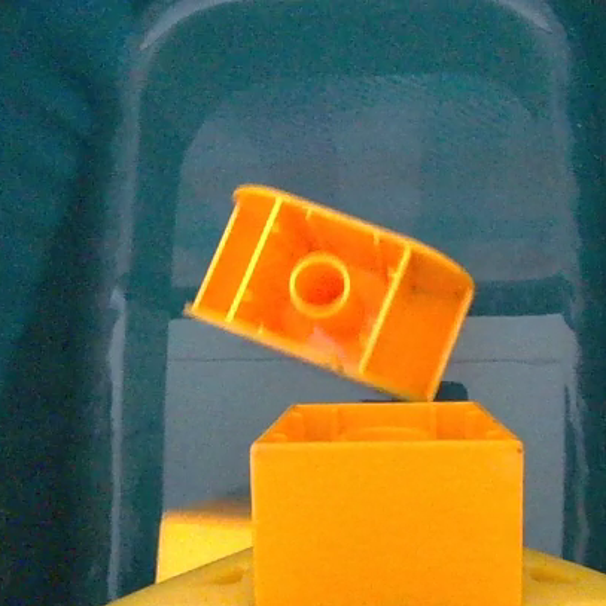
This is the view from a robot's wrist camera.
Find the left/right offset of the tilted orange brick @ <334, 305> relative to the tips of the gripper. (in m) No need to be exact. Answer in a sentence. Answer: The side-to-side move that centers the gripper on the tilted orange brick @ <334, 305> is 0.01 metres to the left.
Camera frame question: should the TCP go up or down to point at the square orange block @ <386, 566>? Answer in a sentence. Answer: As shown by the wrist cam, the gripper reaches the square orange block @ <386, 566> in aim by moving up.
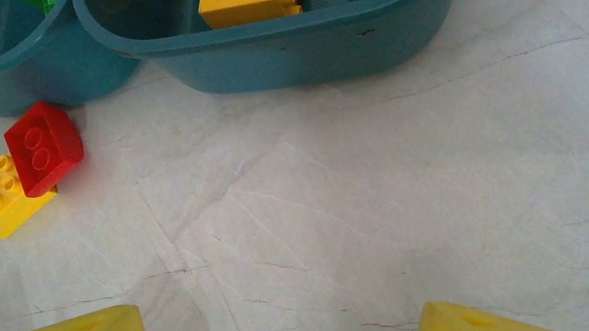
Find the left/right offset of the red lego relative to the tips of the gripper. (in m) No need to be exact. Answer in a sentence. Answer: The side-to-side move that centers the gripper on the red lego is 0.13 metres to the left.
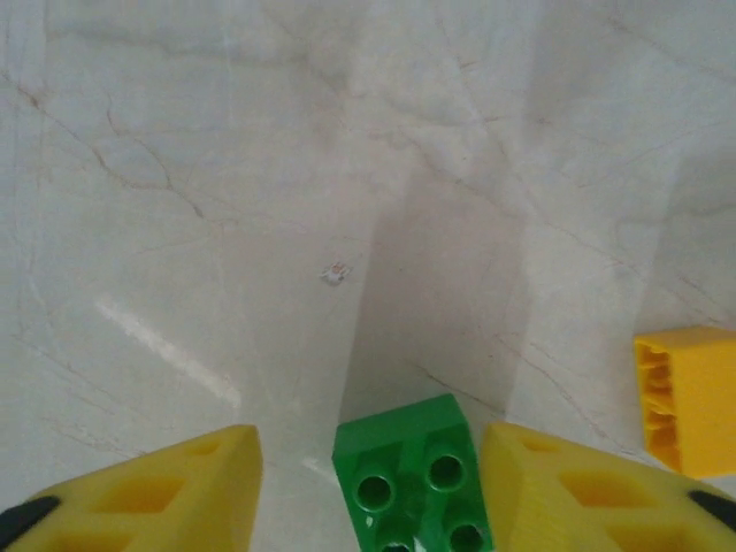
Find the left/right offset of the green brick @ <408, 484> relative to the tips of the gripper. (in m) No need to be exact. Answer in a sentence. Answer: The side-to-side move that centers the gripper on the green brick @ <408, 484> is 0.01 metres to the right.
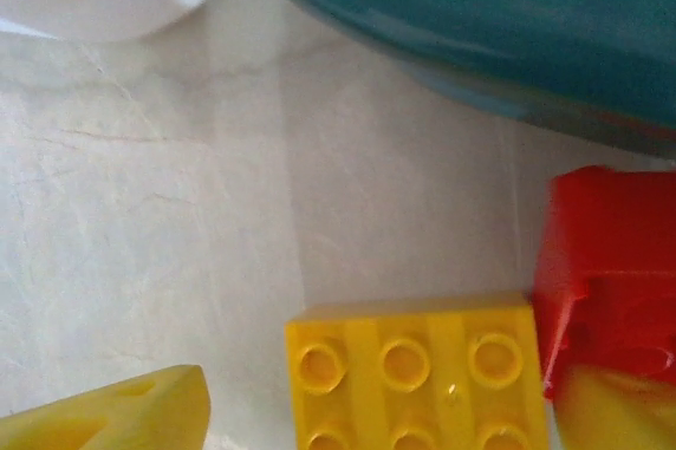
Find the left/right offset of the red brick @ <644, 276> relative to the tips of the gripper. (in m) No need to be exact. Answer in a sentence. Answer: The side-to-side move that centers the gripper on the red brick @ <644, 276> is 0.04 metres to the right.
